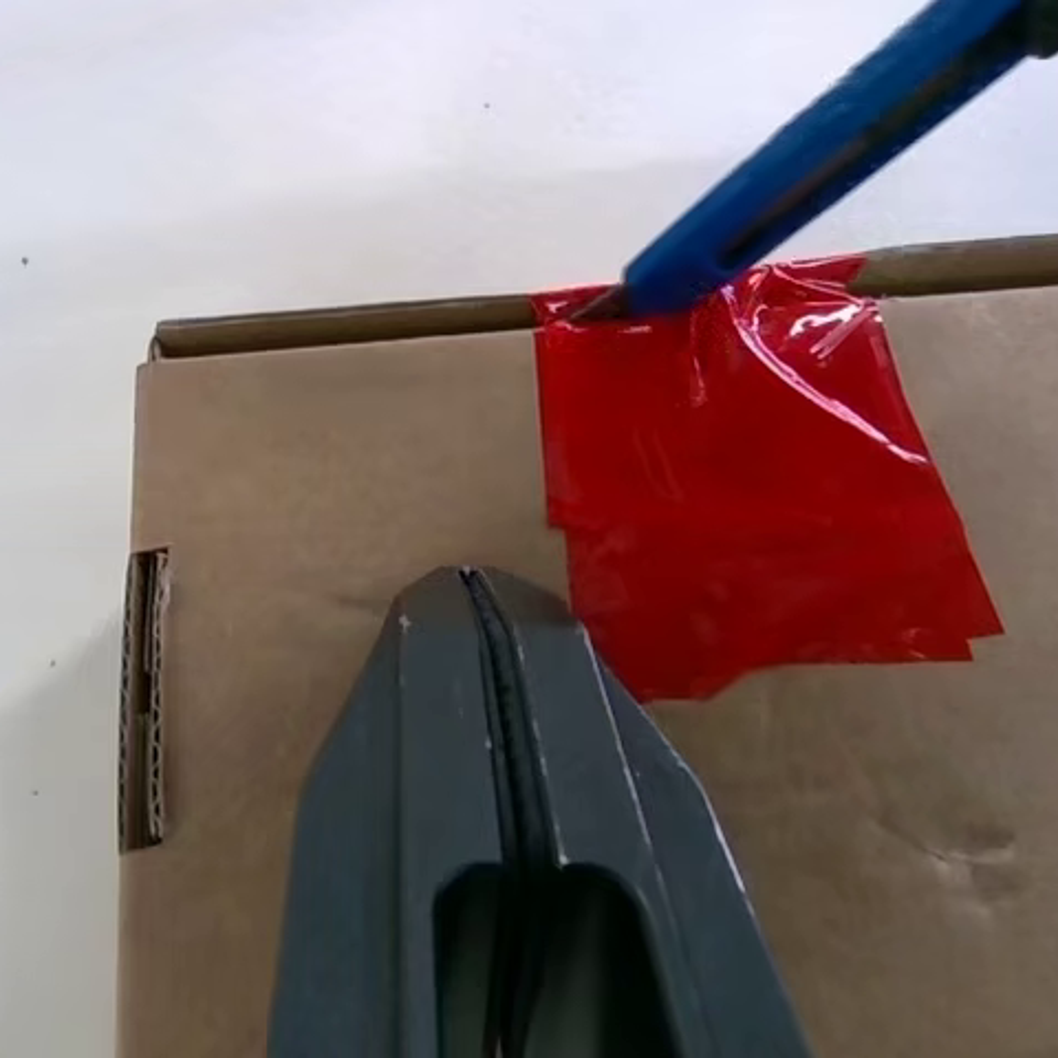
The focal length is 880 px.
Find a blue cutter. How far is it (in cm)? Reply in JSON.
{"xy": [959, 45], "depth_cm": 8.5}
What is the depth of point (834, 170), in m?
0.100
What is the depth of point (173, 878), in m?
0.090
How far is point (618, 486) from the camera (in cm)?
10.7
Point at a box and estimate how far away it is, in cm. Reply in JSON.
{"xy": [915, 816], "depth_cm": 9.1}
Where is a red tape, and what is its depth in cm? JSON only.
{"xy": [752, 508], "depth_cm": 10.4}
